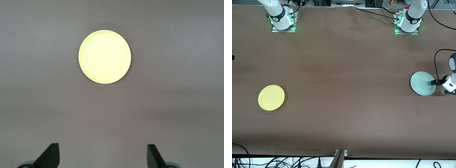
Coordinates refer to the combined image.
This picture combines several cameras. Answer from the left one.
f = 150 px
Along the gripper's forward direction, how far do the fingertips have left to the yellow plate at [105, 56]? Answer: Looks like 39.6 cm.
